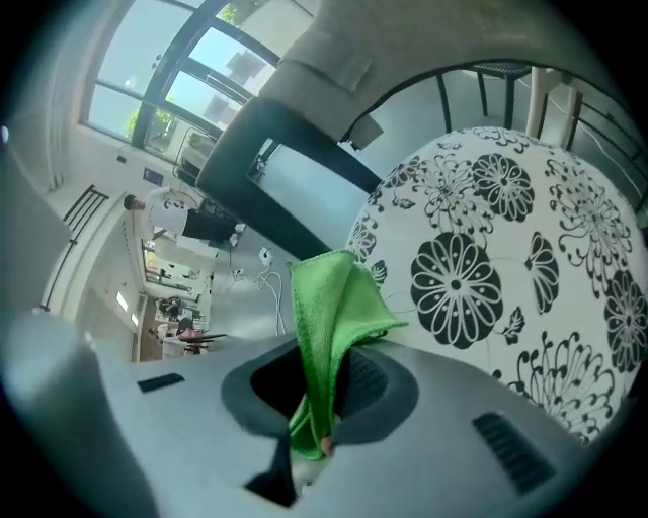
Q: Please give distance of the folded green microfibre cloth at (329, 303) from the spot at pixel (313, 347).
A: 1.1 inches
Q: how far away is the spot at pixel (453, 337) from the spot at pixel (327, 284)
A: 4.6 inches
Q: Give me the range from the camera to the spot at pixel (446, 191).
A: 5.3 inches
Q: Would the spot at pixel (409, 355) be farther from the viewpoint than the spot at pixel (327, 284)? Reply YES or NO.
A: NO
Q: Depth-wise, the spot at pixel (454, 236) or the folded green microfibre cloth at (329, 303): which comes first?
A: The folded green microfibre cloth at (329, 303)
